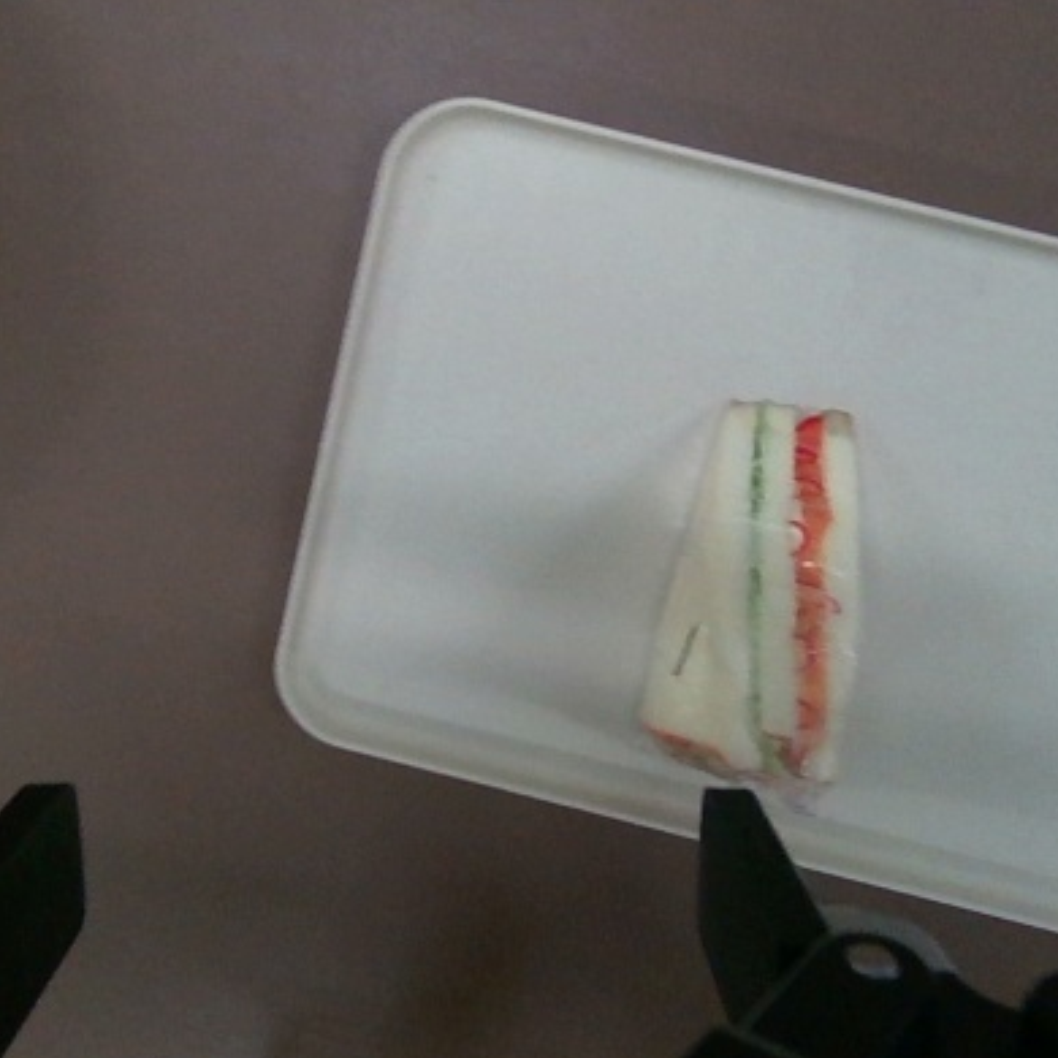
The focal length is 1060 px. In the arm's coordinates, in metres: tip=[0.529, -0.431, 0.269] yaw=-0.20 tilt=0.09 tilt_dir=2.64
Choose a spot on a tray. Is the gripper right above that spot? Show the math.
Tray: at (497, 451)
Where the gripper would land: (500, 500)
Error right in the picture ≈ 0.000 m
Error up in the picture ≈ 0.019 m
Picture right, in the arm's axes = (cos(yaw), sin(yaw)) = (cos(-0.20), sin(-0.20)) = (0.980, -0.199)
Picture up, in the arm's axes = (-sin(yaw), cos(yaw)) = (0.199, 0.980)
Move = error right × picture right + error up × picture up = 0.000 × (0.980, -0.199) + 0.019 × (0.199, 0.980) = (0.004, 0.019) m
Goal = tip + move = (0.529, -0.431) + (0.004, 0.019) = (0.533, -0.412) m
Length of the move = √(0.004² + 0.019²) = 0.019 m
Lined up (within 0.02 m)? 0.019 < 0.02, so yes
